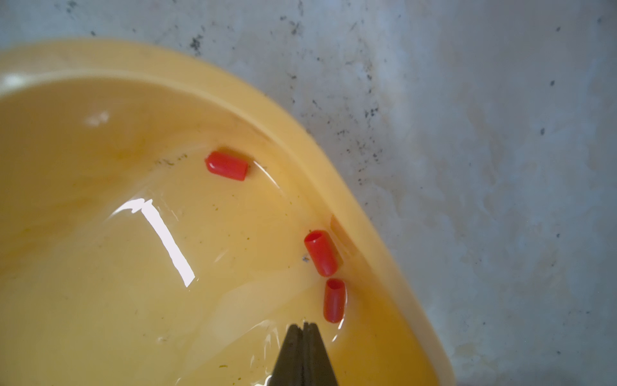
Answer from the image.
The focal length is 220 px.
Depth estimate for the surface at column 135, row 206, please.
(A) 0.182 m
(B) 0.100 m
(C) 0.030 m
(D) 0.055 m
B
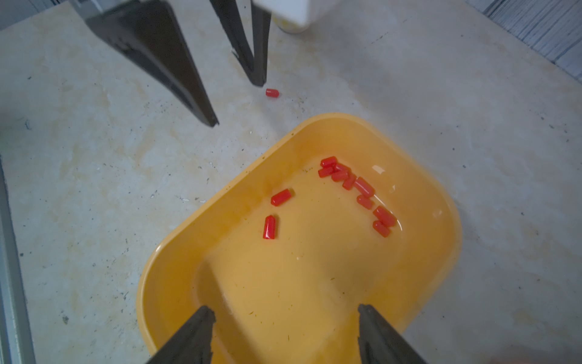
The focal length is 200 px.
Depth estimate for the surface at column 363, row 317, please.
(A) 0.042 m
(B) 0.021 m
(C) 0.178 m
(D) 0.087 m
D
